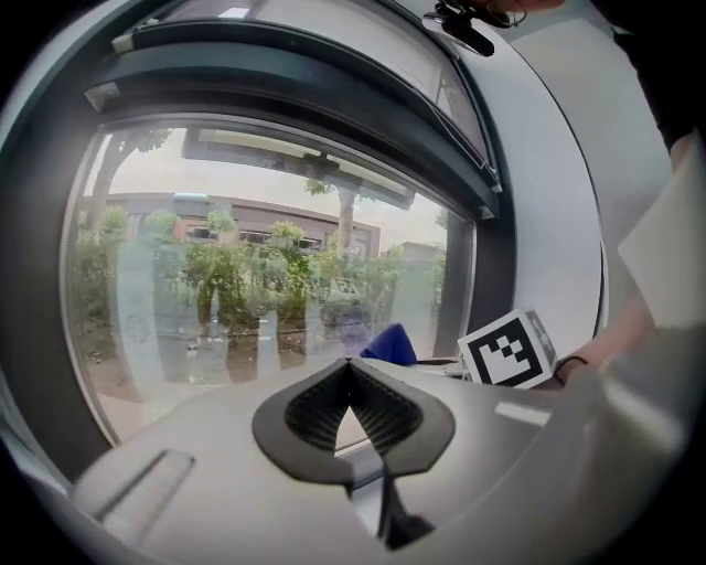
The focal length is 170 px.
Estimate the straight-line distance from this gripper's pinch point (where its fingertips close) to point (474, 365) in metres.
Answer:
0.10

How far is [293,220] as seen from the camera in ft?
0.81

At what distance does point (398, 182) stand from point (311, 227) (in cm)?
20.2

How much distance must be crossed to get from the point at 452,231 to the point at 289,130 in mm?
475

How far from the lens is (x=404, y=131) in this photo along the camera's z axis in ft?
0.58

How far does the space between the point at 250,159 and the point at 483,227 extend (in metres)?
0.61

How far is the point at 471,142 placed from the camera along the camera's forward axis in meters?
0.26

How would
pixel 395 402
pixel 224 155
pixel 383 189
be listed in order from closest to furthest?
pixel 395 402 → pixel 224 155 → pixel 383 189

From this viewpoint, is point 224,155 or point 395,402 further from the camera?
point 224,155

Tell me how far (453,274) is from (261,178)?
1.779 feet

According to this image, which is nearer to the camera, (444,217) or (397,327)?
(397,327)

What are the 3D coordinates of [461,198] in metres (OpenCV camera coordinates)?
(0.261, -0.195, 0.328)

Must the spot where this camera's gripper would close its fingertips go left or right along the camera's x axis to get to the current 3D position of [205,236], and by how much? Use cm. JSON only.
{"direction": "left", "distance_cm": 21.3}

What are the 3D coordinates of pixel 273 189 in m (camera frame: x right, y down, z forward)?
(-0.118, -0.139, 0.221)

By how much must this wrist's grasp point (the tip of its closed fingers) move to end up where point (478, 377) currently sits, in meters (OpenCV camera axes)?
(0.100, 0.029, -0.001)

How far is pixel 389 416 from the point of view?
6.7 centimetres

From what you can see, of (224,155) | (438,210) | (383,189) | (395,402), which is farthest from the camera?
(438,210)

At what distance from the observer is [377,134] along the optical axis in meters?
0.19

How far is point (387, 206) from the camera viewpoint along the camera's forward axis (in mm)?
325

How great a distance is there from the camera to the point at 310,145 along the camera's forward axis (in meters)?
0.21

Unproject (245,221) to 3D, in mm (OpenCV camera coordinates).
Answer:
(-153, -87, 212)

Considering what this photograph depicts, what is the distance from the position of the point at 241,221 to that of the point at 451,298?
0.57 meters

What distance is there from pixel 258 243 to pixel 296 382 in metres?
0.22

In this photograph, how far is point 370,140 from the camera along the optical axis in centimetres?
20.2

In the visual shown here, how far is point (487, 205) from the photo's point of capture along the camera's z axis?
32.9 centimetres

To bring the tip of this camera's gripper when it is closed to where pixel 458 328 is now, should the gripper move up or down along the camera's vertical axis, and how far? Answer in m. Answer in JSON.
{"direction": "down", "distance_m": 0.103}
